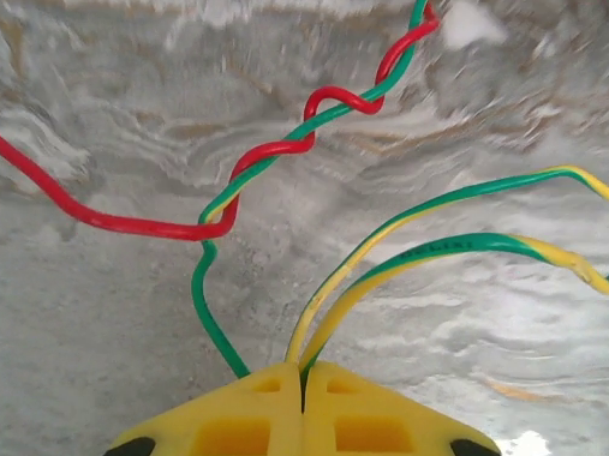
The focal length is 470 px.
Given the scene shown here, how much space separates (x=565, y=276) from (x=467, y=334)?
37 mm

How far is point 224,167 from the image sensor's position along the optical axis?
4.98 inches

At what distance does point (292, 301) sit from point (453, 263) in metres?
0.048

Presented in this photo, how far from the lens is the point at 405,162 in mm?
137

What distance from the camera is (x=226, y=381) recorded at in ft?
0.391

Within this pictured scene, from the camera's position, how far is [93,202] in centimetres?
11.9

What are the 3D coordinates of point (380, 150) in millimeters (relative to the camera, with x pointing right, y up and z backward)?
(22, 22, -136)

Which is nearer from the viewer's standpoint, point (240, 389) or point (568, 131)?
point (240, 389)

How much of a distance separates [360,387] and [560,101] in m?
0.122

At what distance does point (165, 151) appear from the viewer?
0.407 feet

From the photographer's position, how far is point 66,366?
112mm

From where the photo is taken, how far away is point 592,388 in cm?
13.9

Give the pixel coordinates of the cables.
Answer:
(266, 153)

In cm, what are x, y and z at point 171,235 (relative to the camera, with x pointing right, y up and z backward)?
(-3.4, -0.2, -12.0)

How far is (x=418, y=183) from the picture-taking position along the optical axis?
0.450ft

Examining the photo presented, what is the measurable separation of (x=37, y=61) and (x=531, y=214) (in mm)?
146
